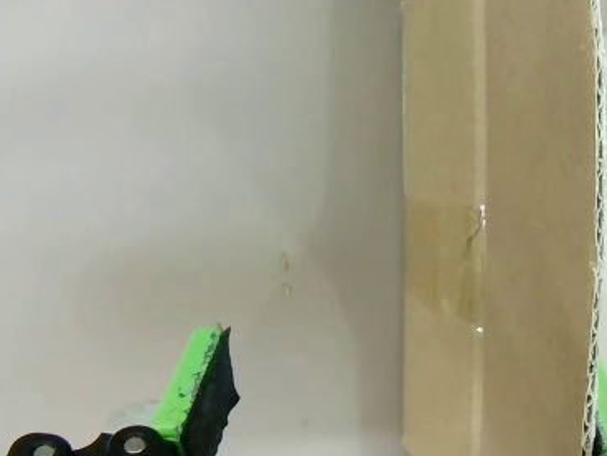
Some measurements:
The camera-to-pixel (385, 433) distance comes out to 350 mm.
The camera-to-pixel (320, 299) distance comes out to 337 mm.
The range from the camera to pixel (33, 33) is 292 mm.
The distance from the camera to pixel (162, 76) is 313 mm.
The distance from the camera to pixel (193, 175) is 318 mm.
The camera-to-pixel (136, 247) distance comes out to 310 mm.
